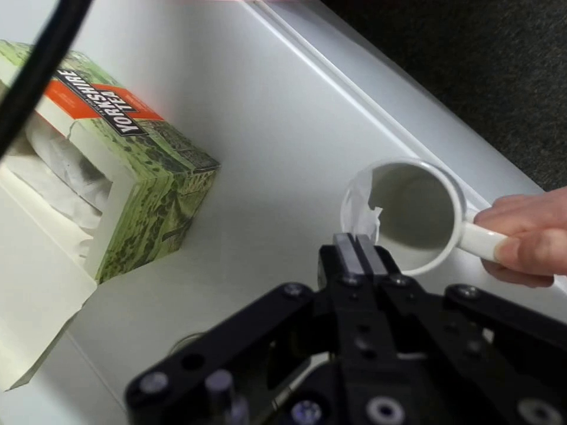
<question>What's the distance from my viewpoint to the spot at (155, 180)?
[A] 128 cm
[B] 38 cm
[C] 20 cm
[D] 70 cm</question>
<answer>B</answer>
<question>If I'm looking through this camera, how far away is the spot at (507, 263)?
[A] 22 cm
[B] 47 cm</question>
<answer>A</answer>
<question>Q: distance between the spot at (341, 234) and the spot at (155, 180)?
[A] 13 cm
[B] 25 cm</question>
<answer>B</answer>
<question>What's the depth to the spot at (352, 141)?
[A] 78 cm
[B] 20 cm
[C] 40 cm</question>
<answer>C</answer>
